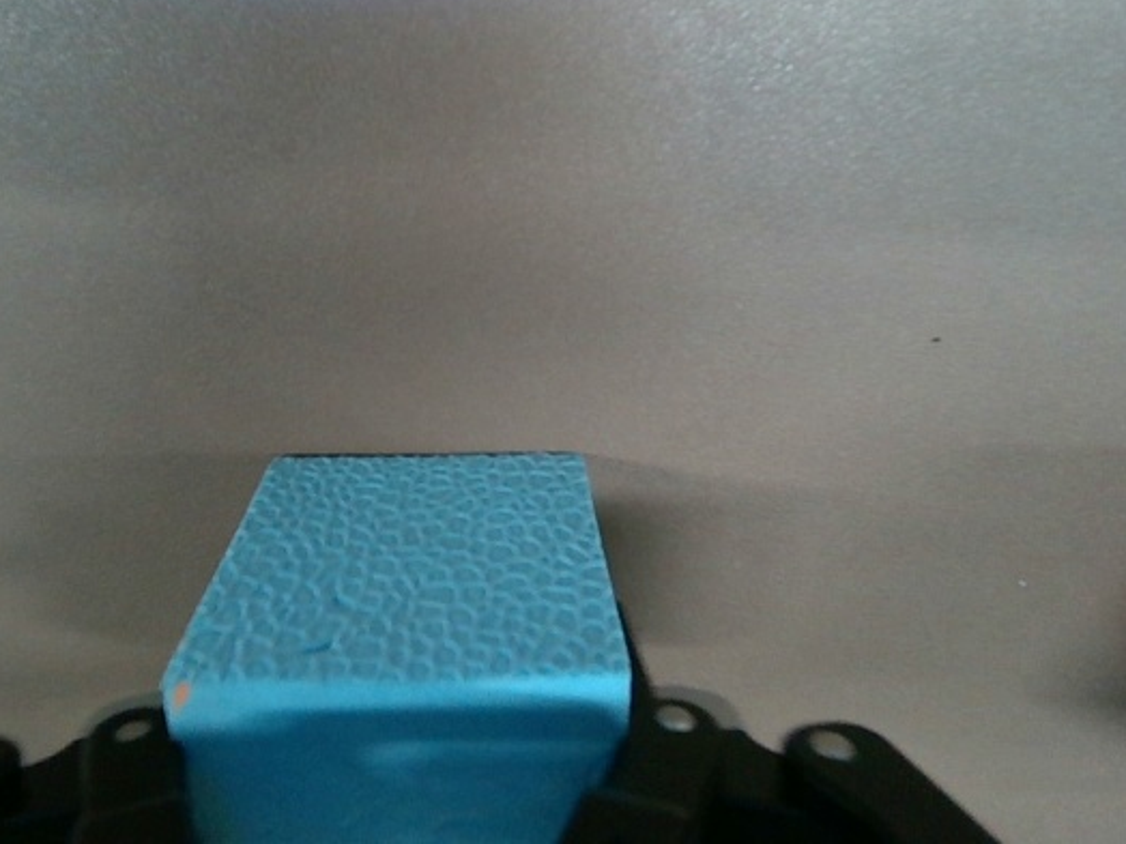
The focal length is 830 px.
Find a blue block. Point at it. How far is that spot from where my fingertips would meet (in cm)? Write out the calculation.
Where the fingertips would meet: at (427, 634), depth ≈ 16.4 cm
Blue block: at (398, 671), depth ≈ 10.6 cm
Ahead = object depth - fingertip depth = 10.6 - 16.4 = -5.8 cm
Right of the fingertips ≈ 0.0 cm
Down from the fingertips ≈ -1.6 cm
Total distance = sqrt(ahead^2 + right^2 + down^2) = sqrt((-5.8)^2 + 0.0^2 + (-1.6)^2) = 6.0 cm
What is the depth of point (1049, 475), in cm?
15.4
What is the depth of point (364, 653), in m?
0.11
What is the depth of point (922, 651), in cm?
16.7
